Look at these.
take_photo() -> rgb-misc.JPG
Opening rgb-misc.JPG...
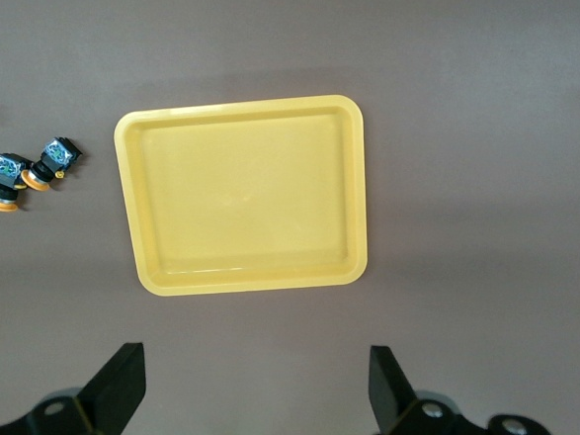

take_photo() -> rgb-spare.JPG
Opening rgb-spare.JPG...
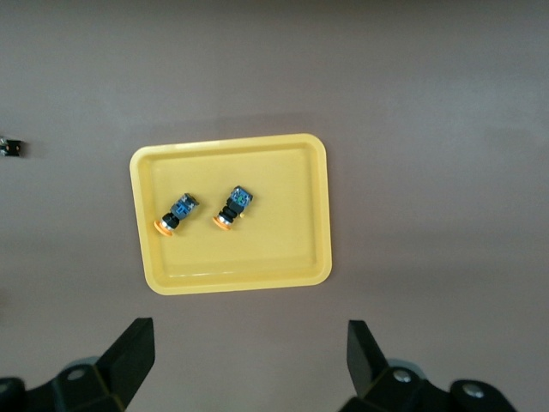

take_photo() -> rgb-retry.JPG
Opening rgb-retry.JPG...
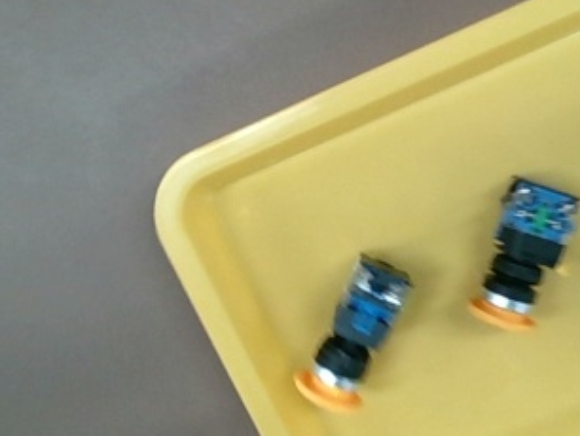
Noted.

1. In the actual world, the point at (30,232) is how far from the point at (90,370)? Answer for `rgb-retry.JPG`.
8.6cm
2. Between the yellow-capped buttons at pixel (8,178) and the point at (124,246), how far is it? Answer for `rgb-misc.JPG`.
17.9cm
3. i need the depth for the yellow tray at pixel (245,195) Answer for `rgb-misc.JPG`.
55.3cm
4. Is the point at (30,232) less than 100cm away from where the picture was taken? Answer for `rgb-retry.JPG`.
yes
